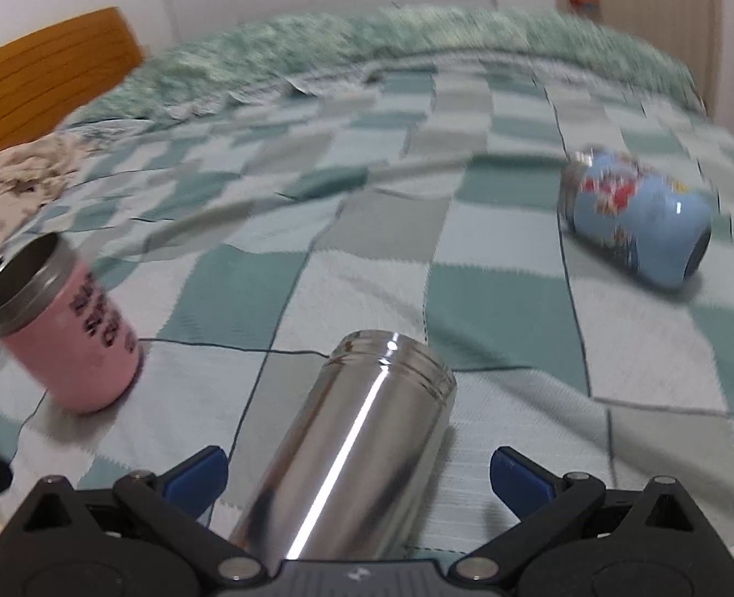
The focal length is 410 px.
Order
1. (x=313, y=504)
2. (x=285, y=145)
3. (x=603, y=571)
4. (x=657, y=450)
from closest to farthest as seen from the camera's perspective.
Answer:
(x=603, y=571) < (x=313, y=504) < (x=657, y=450) < (x=285, y=145)

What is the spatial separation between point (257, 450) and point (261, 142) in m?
0.49

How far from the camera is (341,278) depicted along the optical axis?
298 millimetres

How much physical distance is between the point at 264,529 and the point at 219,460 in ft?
0.10

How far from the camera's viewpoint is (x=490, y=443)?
0.604ft

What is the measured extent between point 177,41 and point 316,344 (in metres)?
2.53

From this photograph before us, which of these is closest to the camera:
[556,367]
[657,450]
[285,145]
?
[657,450]

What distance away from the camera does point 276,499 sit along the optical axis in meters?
0.13

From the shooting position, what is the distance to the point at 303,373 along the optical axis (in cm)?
23.5

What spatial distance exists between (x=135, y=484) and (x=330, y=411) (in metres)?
0.09

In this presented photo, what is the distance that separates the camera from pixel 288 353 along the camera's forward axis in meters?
0.25

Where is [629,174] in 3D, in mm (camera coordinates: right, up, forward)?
(192, 99, 245)

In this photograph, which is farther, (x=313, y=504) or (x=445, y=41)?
(x=445, y=41)

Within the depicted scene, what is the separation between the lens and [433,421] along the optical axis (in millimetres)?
162

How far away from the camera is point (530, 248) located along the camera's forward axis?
0.30 meters

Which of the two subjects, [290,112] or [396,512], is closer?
[396,512]

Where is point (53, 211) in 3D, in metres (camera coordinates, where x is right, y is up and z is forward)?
(-0.616, 0.197, 0.614)

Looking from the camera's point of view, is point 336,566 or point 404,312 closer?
point 336,566

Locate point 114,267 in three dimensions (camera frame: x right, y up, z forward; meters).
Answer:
(-0.270, 0.042, 0.375)

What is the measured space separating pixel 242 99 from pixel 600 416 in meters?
0.90

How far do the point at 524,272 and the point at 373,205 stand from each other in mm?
157

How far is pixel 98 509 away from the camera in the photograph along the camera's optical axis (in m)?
0.07

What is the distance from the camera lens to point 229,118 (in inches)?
29.17
